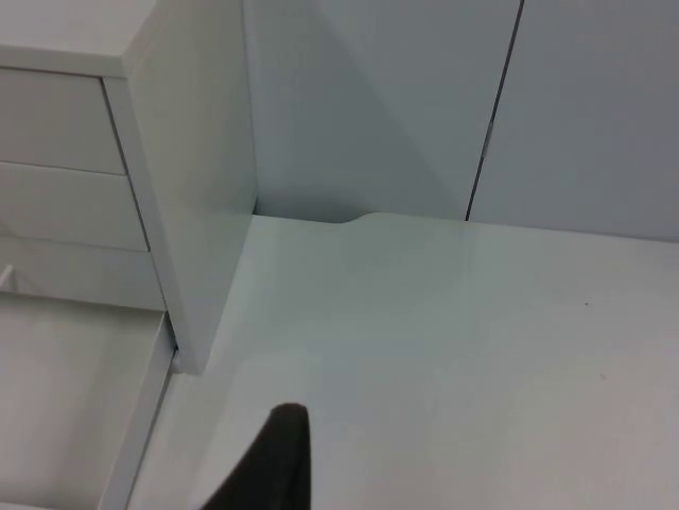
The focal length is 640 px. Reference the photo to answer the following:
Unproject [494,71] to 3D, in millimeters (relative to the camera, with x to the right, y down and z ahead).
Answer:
(150, -193, 623)

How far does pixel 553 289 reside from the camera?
70.5cm

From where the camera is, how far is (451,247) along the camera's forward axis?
0.744 m

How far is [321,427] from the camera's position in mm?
585

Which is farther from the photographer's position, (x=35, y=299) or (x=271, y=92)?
(x=271, y=92)

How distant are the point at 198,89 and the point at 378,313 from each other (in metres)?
0.292

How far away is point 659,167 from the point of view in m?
0.684

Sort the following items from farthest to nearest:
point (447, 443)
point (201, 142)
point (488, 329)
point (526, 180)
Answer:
point (526, 180) → point (488, 329) → point (447, 443) → point (201, 142)

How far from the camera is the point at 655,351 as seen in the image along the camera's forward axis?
655 millimetres

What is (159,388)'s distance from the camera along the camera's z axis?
22.61 inches

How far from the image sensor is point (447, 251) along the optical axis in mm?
739

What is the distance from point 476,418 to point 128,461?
30.6cm

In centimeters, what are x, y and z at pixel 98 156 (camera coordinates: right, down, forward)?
(-15.6, -7.6, 42.4)

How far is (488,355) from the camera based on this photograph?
64.4cm

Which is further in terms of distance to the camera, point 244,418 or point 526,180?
point 526,180

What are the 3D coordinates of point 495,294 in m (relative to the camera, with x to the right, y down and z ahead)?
(0.170, 0.023, 0.698)

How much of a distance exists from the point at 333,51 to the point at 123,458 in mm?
413

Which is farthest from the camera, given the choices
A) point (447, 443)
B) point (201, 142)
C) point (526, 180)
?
point (526, 180)

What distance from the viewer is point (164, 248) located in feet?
1.582

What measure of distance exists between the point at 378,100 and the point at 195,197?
0.235 meters

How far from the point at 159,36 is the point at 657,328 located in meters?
0.554

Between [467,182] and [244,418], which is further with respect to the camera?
[467,182]

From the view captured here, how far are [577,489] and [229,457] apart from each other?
299 millimetres
